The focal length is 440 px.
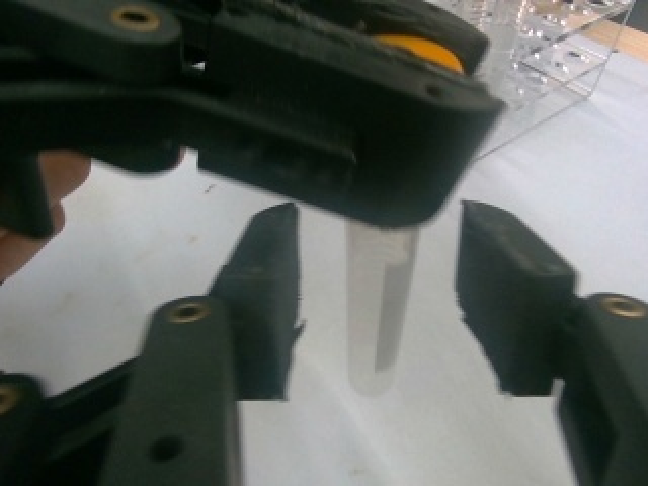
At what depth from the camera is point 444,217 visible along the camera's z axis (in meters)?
0.250

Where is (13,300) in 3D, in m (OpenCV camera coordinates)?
(-0.154, 0.029, 0.226)

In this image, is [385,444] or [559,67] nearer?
[385,444]

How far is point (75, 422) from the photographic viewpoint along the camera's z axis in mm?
75

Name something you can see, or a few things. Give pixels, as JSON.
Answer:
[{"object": "tube", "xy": [379, 304]}]

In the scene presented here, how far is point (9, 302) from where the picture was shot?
22.5cm

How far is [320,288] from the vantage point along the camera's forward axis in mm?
222

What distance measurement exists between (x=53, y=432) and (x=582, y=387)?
90 mm

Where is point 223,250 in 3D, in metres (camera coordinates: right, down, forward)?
(-0.054, 0.004, 0.241)

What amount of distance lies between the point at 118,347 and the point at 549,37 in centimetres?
28.5

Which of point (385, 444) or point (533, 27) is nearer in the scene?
point (385, 444)

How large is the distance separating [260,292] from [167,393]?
29 mm

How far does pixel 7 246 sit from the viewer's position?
0.102 metres

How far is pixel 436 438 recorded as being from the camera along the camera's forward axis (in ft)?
0.566

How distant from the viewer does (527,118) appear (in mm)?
301

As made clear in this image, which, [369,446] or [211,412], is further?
[369,446]

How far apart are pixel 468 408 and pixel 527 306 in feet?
0.360

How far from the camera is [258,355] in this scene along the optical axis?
9.0 centimetres
